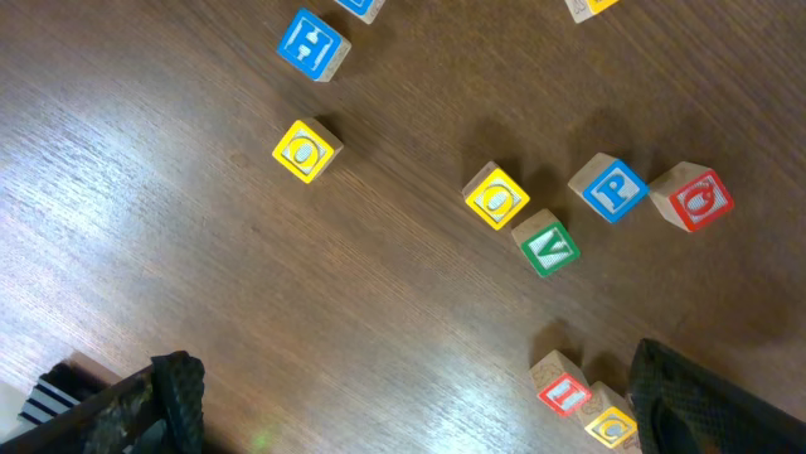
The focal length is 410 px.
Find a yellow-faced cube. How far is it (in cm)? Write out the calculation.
Position in the image: (309, 146)
Opposite edges: (290, 169), (324, 127)
Span in pixels = sqrt((324 - 290)^2 + (169 - 127)^2) = 54 px
True span: about 3.6 cm
Distance = focal length * true span / span in pixels = 410 * 3.6 / 54 = 27.3 cm
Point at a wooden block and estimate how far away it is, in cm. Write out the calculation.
Position in the image: (496, 197)
Opposite edges: (477, 213), (511, 179)
Span in pixels = sqrt((511 - 477)^2 + (213 - 179)^2) = 48 px
True span: about 3.0 cm
Distance = focal length * true span / span in pixels = 410 * 3.0 / 48 = 25.6 cm
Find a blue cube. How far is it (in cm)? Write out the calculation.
Position in the image: (315, 48)
Opposite edges: (297, 68), (328, 27)
Span in pixels = sqrt((328 - 297)^2 + (68 - 27)^2) = 51 px
True span: about 3.0 cm
Distance = focal length * true span / span in pixels = 410 * 3.0 / 51 = 24.1 cm
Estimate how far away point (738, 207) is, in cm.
28.1
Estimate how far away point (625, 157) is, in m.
0.276
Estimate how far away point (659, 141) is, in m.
0.272
